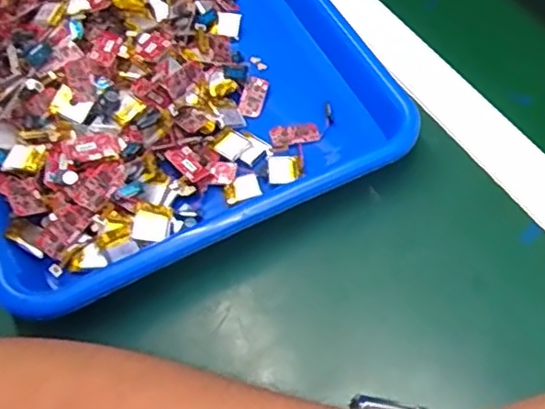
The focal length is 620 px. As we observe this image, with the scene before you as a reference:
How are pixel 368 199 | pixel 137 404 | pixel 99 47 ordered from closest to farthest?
1. pixel 137 404
2. pixel 368 199
3. pixel 99 47

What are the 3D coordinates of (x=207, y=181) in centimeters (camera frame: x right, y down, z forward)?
(-3.7, -1.5, 38.3)

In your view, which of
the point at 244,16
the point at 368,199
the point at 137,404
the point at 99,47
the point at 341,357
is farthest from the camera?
the point at 244,16

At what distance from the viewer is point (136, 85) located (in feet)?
1.349

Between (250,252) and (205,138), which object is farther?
(205,138)

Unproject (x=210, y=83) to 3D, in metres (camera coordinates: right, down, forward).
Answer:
(-0.038, -0.078, 0.407)

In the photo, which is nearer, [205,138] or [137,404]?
[137,404]

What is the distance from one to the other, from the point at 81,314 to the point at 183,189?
0.085 meters

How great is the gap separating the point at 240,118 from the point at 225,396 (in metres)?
0.200

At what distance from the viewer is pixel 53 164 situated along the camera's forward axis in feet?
1.250

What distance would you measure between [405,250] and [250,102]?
0.145m

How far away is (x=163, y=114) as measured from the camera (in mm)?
388

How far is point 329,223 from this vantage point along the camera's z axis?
36.7cm

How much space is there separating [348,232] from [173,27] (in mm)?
194

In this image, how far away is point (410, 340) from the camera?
33.8 cm

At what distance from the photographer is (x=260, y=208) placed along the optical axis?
13.76 inches

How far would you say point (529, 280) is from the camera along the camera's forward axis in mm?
337

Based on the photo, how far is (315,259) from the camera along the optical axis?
1.169 ft

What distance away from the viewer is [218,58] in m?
0.425

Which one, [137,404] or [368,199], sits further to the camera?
[368,199]

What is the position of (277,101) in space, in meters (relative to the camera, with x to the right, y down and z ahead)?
(0.004, -0.070, 0.423)

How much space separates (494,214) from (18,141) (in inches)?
11.12

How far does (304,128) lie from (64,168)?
0.140 metres
